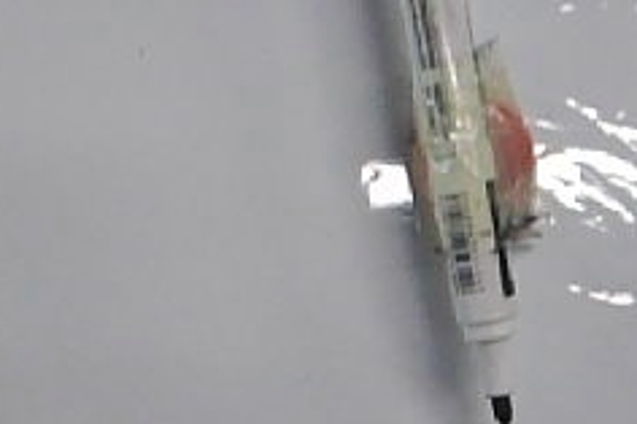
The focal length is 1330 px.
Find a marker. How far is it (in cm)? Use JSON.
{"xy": [457, 149], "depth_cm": 29.8}
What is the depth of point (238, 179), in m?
0.319
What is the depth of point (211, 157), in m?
0.318
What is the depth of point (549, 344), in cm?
32.8
